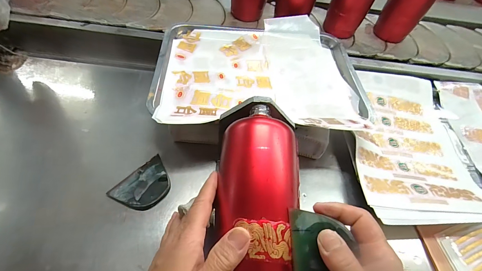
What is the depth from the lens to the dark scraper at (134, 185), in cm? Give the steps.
Opposite edges: (108, 196), (160, 156)
True span parallel to the image plane ≈ 9.2 cm
Span in the image = √((160 - 108)² + (196 - 156)²) = 66 px
Focal length ≈ 260 px
Distance = focal length · true span / span in the image = 260 · 9.2 / 66 = 36.2 cm
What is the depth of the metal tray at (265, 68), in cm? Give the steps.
Opposite edges: (148, 93), (369, 100)
True span parallel to the image plane ≈ 38.1 cm
Span in the image = √((369 - 148)² + (100 - 93)²) = 221 px
Distance = focal length · true span / span in the image = 260 · 38.1 / 221 = 44.8 cm
